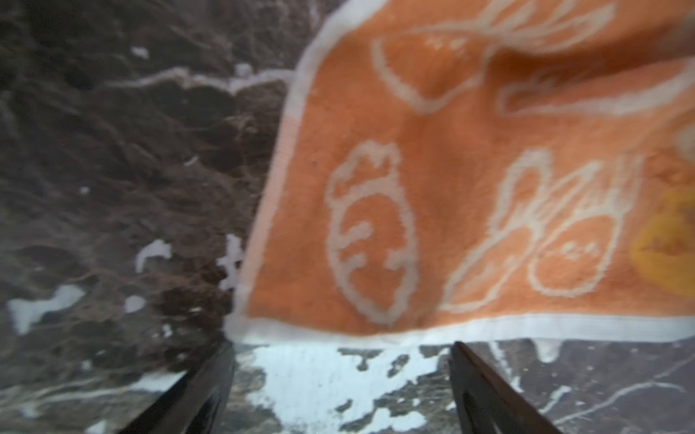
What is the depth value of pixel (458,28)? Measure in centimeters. 7.9 cm.
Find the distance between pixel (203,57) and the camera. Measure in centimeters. 7.1 cm.
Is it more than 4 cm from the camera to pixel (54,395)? Yes.
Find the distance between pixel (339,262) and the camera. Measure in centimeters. 9.6 cm.
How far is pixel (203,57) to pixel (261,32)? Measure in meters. 0.018 m.
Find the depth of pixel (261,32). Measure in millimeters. 73 mm.
